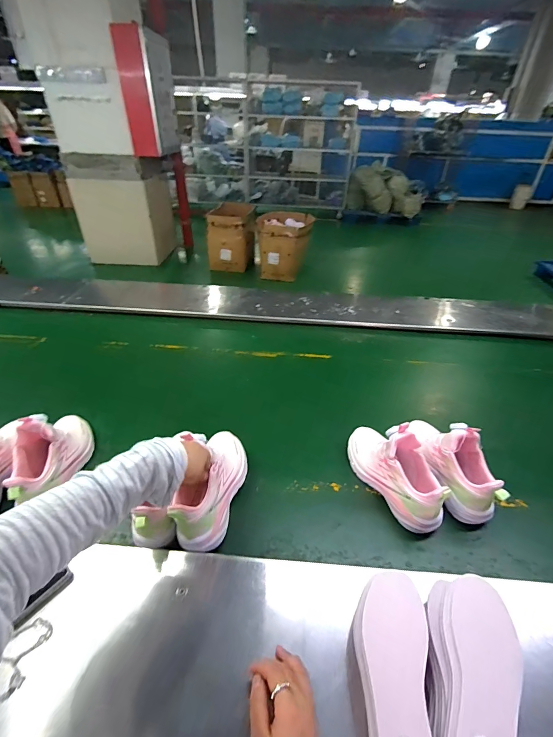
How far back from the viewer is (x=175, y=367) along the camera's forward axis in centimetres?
97.6

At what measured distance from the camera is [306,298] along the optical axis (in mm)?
1285

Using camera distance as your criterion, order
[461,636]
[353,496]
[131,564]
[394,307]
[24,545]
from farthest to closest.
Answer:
[394,307] > [131,564] > [353,496] > [461,636] > [24,545]

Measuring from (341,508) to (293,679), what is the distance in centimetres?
28.8

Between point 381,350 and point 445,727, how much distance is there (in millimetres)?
811

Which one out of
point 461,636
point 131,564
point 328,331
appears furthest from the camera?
point 328,331

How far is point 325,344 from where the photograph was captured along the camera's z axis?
3.500ft

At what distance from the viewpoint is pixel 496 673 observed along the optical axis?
368 mm

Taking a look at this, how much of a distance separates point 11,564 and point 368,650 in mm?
385

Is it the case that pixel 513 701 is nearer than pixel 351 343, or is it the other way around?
pixel 513 701

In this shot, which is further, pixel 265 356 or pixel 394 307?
pixel 394 307

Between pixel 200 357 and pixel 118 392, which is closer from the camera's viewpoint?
pixel 118 392

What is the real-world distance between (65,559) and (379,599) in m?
0.367

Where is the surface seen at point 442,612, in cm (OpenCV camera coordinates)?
(21.1, 31.1, 42.5)

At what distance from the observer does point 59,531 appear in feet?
1.119

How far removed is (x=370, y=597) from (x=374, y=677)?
79 mm

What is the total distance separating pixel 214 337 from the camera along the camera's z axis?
109.8 cm

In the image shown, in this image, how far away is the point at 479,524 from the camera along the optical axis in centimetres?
59.6

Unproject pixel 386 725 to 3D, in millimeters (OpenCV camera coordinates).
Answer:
(113, 364, 338)

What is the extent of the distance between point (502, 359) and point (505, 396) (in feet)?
0.372

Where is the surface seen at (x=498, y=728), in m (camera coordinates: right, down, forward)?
(0.226, 0.365, 0.335)

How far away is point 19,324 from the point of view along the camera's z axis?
49.10 inches

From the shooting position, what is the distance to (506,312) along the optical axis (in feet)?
3.827
